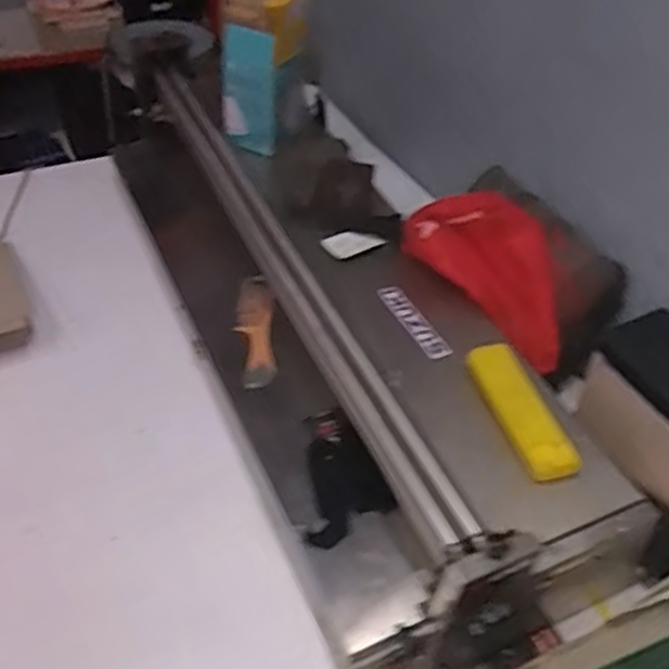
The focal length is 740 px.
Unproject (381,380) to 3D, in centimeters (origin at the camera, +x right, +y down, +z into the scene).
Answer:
(5.5, 5.4, 87.3)

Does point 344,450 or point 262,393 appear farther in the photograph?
point 262,393

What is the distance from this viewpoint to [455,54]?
1.476 m

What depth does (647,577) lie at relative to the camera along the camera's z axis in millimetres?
888

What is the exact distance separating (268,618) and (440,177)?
1110mm

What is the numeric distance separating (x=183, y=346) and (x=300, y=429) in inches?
10.58

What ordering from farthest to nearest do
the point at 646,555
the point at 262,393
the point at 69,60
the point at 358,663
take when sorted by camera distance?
the point at 69,60 > the point at 262,393 > the point at 646,555 > the point at 358,663

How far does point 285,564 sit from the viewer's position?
3.079 ft

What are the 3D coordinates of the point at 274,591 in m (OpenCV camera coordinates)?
(-0.074, 0.320, 0.931)

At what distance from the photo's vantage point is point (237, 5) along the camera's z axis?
1.091m

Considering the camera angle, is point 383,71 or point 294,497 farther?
point 383,71

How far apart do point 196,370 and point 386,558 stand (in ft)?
1.343

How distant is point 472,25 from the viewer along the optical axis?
1434 millimetres

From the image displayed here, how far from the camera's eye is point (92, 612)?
0.910 m

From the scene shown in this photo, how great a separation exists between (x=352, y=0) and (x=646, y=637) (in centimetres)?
108.5

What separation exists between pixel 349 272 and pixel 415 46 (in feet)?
2.180

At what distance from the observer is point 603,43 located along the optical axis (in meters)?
1.473

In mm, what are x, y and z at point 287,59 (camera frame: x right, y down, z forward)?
(-72, -426, 1124)

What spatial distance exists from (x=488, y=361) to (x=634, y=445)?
1.132ft

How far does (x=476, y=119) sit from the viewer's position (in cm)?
160.1

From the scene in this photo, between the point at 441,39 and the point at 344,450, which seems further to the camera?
the point at 441,39

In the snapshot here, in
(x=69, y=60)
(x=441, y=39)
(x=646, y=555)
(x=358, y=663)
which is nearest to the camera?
(x=358, y=663)

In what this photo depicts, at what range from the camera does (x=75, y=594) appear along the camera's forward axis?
2.985ft
